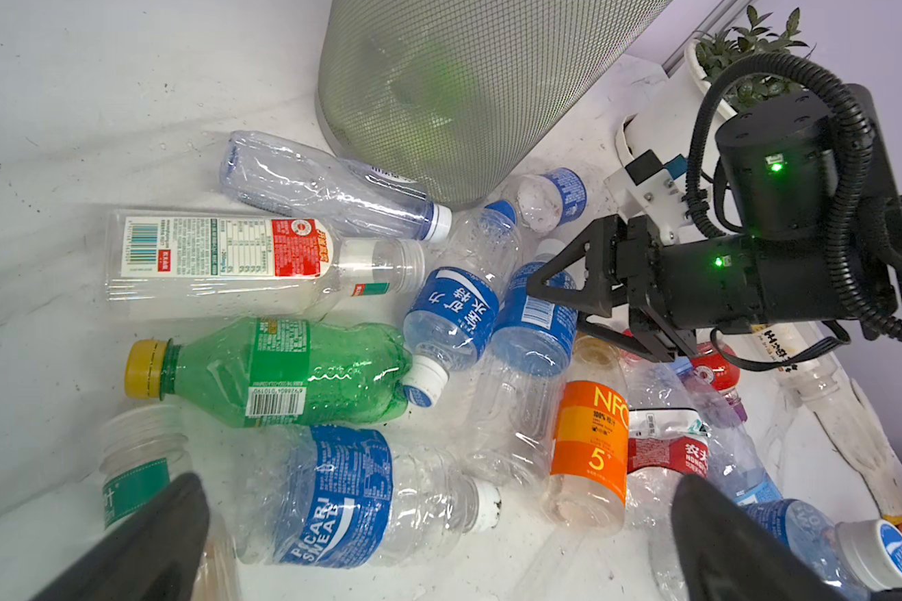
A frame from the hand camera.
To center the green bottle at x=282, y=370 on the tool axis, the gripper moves 3.5 inches to the left and 3.7 inches down.
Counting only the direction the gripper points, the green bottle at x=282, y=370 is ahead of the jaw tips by 5.6 inches.
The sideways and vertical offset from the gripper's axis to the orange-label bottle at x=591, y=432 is 4.1 inches to the right and 6.4 inches down.
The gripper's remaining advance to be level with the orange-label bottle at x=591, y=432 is 6.4 inches.
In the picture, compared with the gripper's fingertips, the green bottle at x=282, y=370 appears higher.
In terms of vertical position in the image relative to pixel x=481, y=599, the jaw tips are further up.
